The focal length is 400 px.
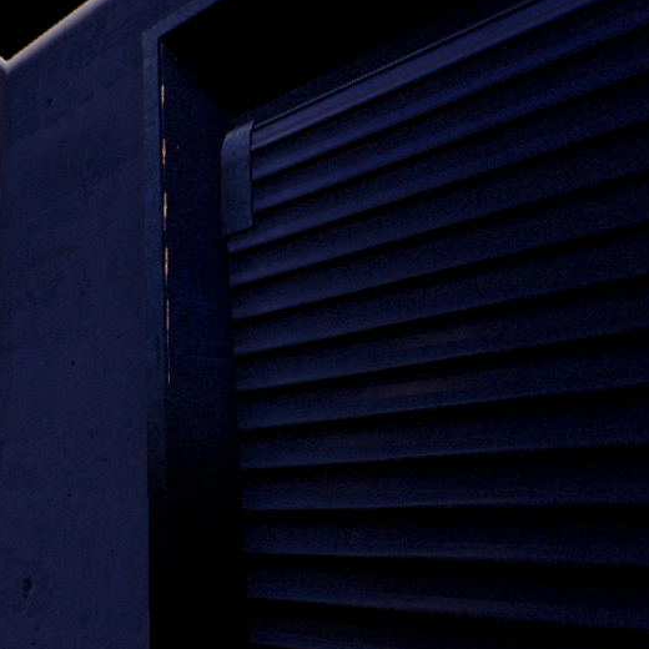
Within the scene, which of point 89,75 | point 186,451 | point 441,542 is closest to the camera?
point 441,542

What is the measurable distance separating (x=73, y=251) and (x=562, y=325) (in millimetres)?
1671

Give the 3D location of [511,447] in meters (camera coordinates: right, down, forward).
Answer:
(0.50, 0.33, 1.06)

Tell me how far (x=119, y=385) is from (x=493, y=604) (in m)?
1.26

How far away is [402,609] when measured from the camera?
1.08 metres

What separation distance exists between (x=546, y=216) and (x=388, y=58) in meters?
0.90

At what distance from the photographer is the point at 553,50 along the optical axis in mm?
1237

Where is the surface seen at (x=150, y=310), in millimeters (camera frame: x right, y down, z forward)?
(-540, -42, 1230)

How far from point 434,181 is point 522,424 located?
778mm

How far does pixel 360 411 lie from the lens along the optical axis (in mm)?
1244

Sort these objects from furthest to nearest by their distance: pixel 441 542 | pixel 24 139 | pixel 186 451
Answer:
pixel 24 139
pixel 186 451
pixel 441 542

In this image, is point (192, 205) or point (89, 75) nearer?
point (192, 205)

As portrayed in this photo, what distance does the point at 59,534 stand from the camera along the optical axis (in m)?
1.27

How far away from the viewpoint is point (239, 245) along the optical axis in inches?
61.9

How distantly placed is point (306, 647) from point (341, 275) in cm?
117

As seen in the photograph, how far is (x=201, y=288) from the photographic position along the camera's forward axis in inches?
54.5

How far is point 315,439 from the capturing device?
128 centimetres

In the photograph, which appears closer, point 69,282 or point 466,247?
point 466,247

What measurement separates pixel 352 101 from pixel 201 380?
1.13 m

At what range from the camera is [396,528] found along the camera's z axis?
1129mm

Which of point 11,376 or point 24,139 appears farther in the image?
point 24,139

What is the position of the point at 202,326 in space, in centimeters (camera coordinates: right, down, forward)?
(-41, 1, 135)

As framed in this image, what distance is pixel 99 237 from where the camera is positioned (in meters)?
1.47
